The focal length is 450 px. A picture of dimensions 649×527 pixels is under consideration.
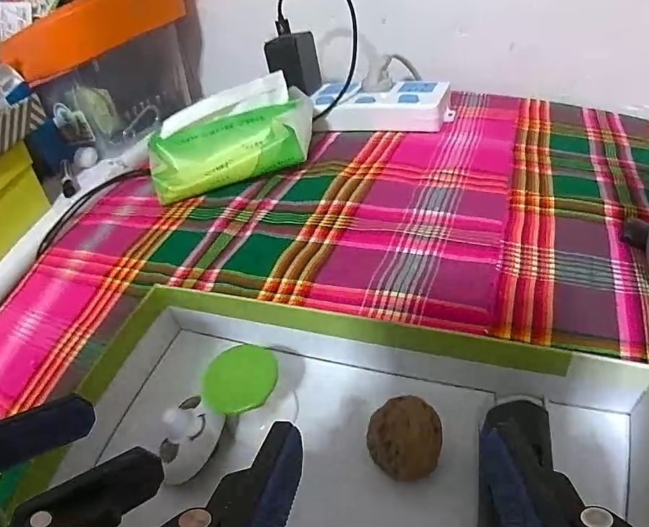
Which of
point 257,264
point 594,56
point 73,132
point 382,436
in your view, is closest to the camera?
point 382,436

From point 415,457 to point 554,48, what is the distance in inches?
17.25

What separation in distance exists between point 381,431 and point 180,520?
0.093 metres

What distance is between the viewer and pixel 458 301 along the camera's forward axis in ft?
0.723

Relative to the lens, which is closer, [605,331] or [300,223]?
[605,331]

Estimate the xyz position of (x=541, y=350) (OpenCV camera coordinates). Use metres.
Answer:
(0.079, 0.031, 0.147)

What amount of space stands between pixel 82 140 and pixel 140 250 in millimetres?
318

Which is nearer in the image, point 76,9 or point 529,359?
point 529,359

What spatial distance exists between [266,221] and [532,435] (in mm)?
229

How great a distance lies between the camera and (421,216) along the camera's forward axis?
28.4 cm

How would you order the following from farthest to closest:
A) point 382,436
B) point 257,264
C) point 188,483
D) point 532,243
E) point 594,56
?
point 594,56
point 257,264
point 532,243
point 188,483
point 382,436

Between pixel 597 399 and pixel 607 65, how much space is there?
391 millimetres

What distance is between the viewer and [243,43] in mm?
557

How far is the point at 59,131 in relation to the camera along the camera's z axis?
54.4 cm

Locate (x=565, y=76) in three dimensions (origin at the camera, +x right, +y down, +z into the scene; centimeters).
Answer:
(24.8, -21.2, 40.0)

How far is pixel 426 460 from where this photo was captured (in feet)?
0.464

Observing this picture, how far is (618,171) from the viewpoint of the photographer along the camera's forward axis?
0.293 metres

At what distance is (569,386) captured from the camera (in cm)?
15.2

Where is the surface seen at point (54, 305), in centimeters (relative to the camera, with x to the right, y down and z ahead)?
(-21.4, 2.5, 30.3)

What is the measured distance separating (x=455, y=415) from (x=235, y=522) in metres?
0.122

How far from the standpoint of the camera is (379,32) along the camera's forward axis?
0.470 m

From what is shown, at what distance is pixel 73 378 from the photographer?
9.43 inches

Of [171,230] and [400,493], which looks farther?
[171,230]
